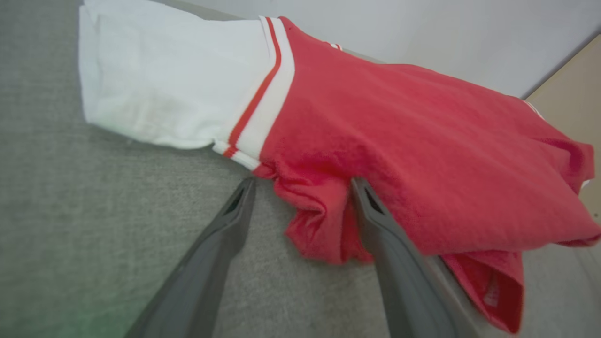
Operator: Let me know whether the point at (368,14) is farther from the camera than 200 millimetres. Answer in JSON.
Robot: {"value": true}
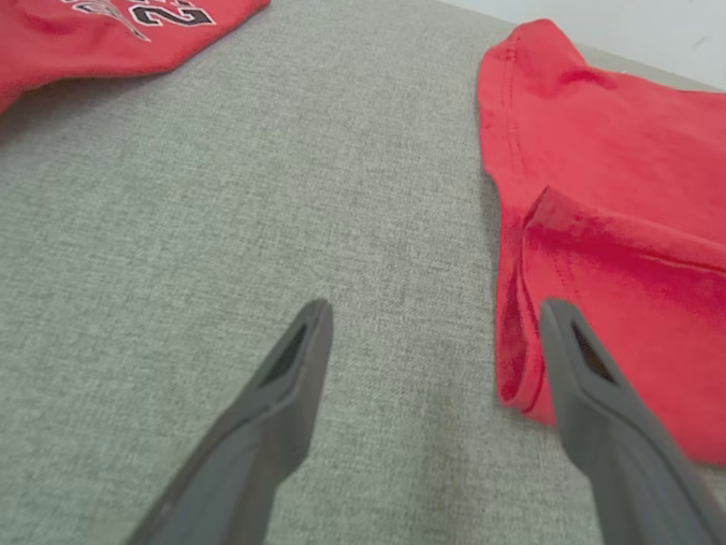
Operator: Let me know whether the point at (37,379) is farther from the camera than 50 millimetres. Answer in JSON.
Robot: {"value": true}
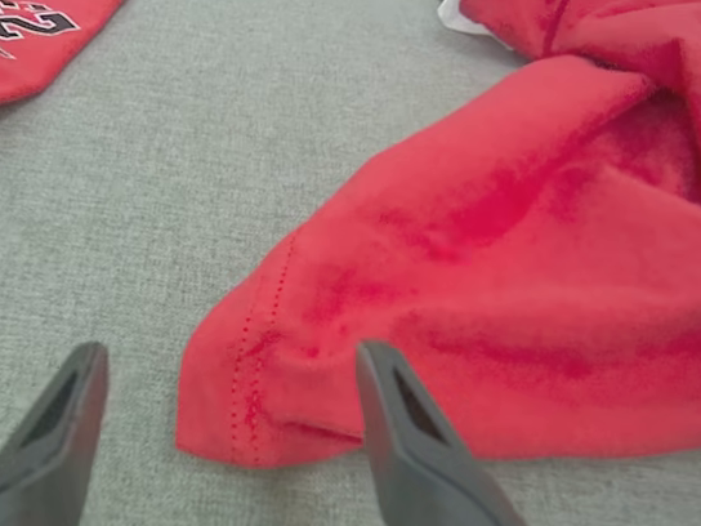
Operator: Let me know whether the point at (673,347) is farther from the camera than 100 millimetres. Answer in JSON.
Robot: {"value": true}
